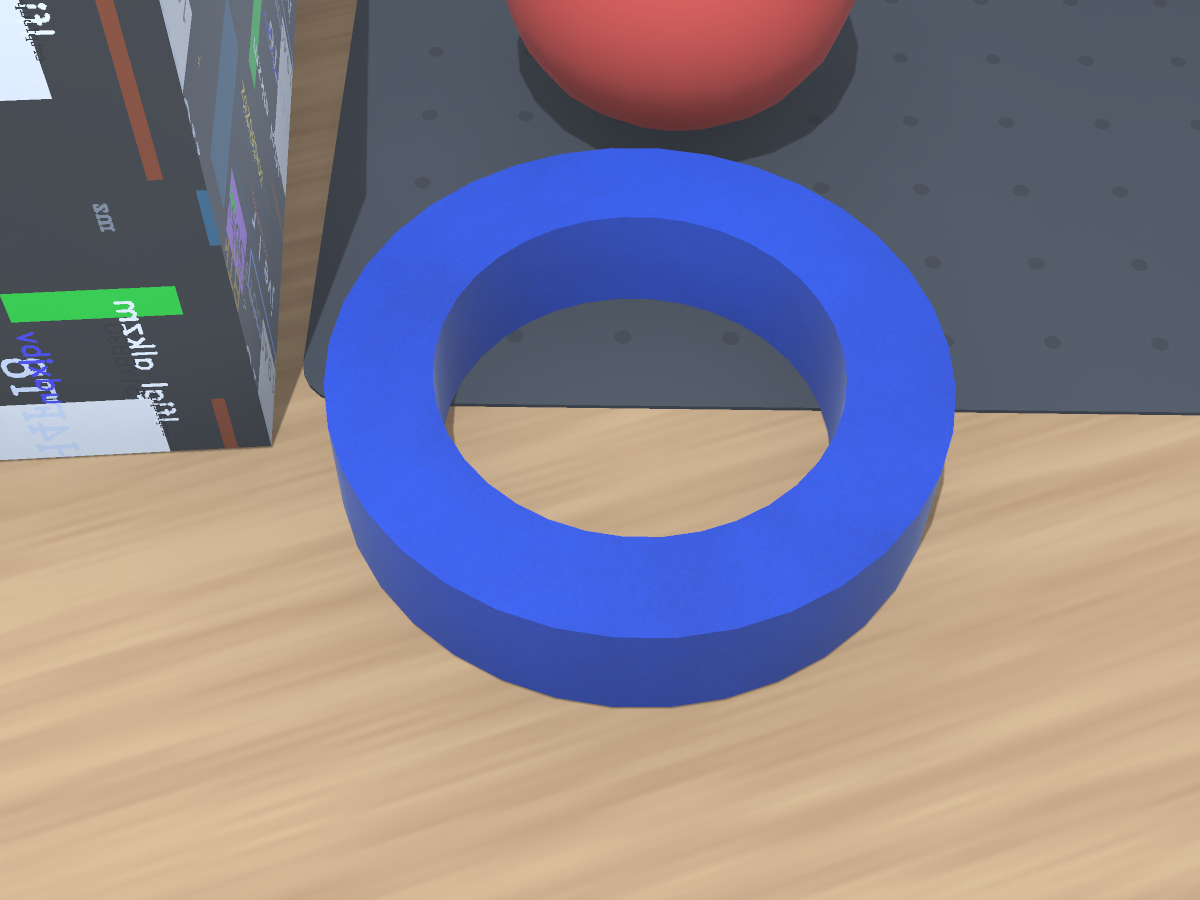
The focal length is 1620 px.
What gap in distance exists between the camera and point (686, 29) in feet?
1.058

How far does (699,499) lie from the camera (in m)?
0.311

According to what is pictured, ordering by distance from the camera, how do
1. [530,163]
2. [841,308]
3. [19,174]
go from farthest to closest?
1. [530,163]
2. [841,308]
3. [19,174]

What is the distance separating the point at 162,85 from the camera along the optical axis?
0.243 metres

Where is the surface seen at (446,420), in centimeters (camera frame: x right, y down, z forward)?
(-3.0, -0.6, 32.2)

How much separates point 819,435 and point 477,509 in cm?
7.8

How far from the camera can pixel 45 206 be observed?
0.261m

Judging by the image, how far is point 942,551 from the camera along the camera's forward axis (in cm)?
30.5

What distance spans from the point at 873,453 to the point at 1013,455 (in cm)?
4.5

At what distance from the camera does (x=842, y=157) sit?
366mm

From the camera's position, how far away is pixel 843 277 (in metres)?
0.312

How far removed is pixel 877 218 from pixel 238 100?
140 millimetres

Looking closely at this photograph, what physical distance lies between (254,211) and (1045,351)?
16.1cm

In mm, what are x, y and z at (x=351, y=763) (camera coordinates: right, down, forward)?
(-42, 54, 277)

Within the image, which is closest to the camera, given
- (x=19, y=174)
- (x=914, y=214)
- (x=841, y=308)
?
(x=19, y=174)

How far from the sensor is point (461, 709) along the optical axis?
28.4cm

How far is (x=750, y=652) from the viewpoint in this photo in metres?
0.274

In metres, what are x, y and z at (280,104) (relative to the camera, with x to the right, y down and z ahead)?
(-0.070, -0.076, 0.357)

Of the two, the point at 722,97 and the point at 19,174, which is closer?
the point at 19,174

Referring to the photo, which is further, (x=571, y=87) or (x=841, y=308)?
(x=571, y=87)

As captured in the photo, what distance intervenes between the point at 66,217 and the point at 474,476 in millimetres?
80

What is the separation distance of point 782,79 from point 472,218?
0.074 meters
